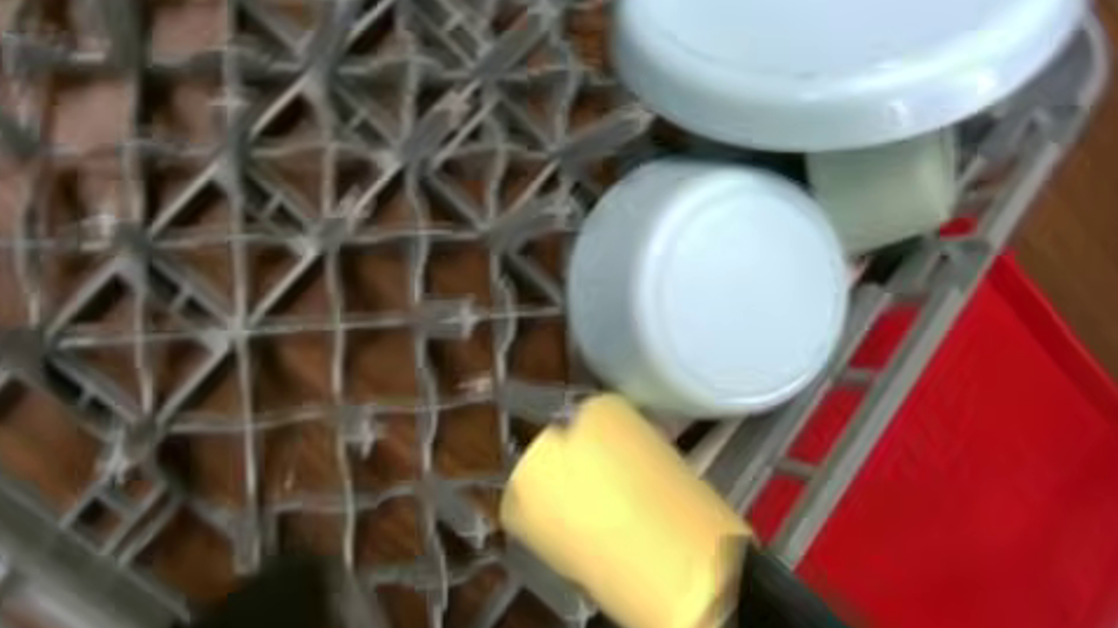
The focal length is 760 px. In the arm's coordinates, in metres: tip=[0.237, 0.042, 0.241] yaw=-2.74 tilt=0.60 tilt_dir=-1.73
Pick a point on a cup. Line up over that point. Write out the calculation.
Cup: at (626, 519)
Going straight down, the gripper lands at: (329, 404)
Gap right in the image ≈ 0.098 m
Gap up in the image ≈ -0.037 m
Image right, in the arm's axes = (cos(yaw), sin(yaw)) = (cos(-2.74), sin(-2.74)) = (-0.920, -0.391)
Image up, in the arm's axes = (-sin(yaw), cos(yaw)) = (0.391, -0.920)
Move = gap right × image right + gap up × image up = 0.098 × (-0.920, -0.391) + (-0.037) × (0.391, -0.920) = (-0.105, -0.004) m
Goal = tip + move = (0.237, 0.042) + (-0.105, -0.004) = (0.132, 0.038) m
Length of the move = √((-0.105)² + (-0.004)²) = 0.105 m
Already lined up (within 0.02 m)? 0.105 ≥ 0.02, so no
